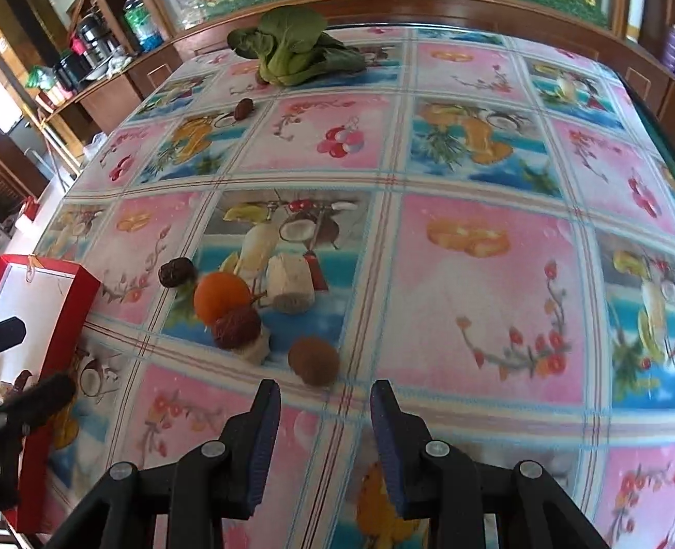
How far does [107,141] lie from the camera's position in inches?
14.66

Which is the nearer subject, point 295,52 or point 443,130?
point 443,130

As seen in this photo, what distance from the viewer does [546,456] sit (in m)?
0.117

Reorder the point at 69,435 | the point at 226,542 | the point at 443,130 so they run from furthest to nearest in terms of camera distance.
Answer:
1. the point at 443,130
2. the point at 69,435
3. the point at 226,542

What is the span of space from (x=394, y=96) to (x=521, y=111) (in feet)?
0.435

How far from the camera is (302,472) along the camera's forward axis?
0.136 metres

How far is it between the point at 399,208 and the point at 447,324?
85mm

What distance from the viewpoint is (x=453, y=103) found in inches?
10.61

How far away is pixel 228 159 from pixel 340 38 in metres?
0.294

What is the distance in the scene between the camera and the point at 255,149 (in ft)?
0.898

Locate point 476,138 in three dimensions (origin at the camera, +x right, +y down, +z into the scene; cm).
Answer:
(11.8, -11.8, 23.7)

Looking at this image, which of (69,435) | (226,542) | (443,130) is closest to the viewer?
(226,542)

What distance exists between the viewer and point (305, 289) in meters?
0.169

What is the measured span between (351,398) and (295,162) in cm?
18.9

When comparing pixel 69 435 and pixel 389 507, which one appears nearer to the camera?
pixel 389 507

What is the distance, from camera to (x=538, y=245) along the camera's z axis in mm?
178

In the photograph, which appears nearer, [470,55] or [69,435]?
[69,435]

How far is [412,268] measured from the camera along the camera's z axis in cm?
18.4

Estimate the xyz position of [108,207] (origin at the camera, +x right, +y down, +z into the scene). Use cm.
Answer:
(-25.9, -8.3, 29.0)

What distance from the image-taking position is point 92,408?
0.169 metres

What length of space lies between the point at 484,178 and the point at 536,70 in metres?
0.259

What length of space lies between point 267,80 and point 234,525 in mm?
420

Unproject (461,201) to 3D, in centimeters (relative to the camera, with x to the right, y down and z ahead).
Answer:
(8.4, -5.1, 20.4)
